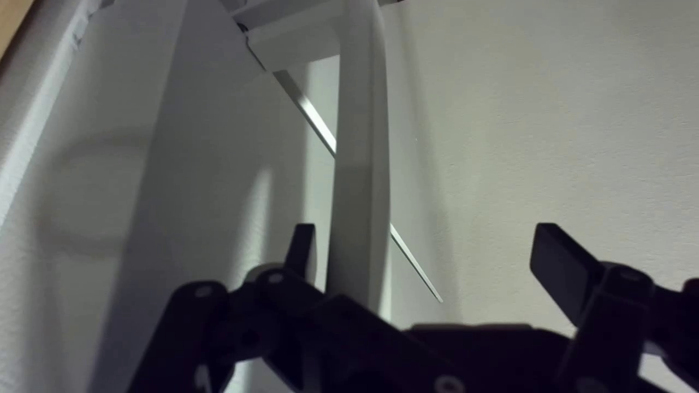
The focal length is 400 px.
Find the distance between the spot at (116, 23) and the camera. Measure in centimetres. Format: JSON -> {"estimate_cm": 18.3}
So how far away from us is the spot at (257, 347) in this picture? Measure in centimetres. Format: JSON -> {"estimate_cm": 11.7}
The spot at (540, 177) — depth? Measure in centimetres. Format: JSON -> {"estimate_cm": 93.8}
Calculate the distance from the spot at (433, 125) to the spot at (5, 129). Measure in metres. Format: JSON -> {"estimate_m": 1.018}
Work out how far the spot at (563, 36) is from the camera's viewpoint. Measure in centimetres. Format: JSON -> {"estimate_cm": 110.4}
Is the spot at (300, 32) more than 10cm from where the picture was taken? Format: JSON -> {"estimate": true}
